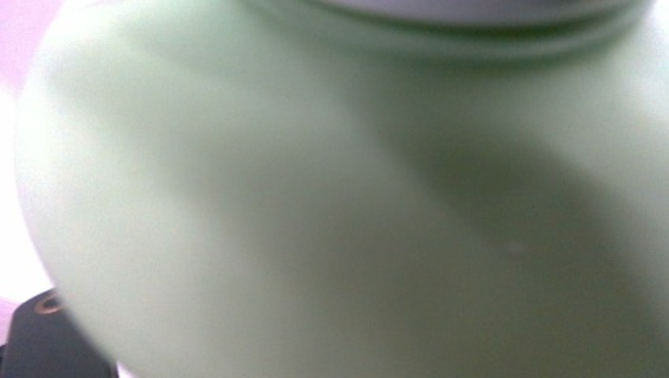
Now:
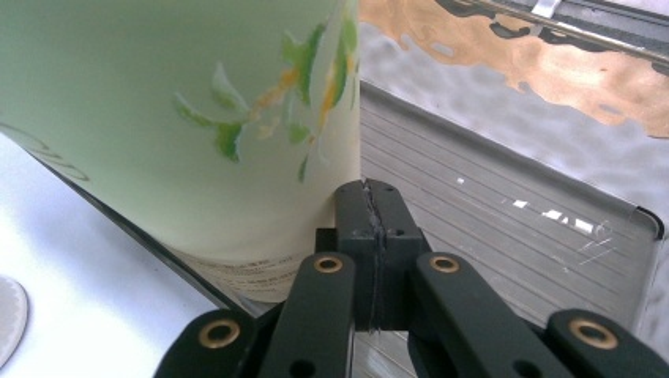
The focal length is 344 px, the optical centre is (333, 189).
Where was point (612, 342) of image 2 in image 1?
on the gripper
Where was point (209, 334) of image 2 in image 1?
on the gripper
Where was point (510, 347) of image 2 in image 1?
on the gripper
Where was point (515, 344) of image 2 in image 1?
on the gripper
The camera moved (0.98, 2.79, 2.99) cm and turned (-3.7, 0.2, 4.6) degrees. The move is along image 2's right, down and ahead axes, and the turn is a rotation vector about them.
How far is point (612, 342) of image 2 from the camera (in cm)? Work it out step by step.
Same point in image 1: it moves with the camera, so can't triangulate
Estimated depth ≈ 5.3 cm
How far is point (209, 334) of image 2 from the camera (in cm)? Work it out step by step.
Same point in image 1: it moves with the camera, so can't triangulate
Estimated depth ≈ 5.6 cm
